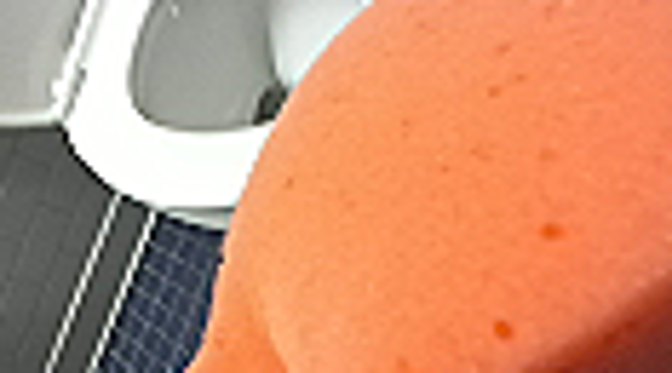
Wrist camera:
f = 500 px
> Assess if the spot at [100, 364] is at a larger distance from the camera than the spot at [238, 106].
yep
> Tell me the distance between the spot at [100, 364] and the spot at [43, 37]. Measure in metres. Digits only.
0.760
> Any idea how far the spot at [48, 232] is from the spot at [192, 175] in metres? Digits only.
0.610
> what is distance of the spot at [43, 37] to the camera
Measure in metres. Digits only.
0.595
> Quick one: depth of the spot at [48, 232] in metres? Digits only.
0.934
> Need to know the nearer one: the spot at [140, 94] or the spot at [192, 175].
spot at [192, 175]
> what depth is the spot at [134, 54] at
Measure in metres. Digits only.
0.603
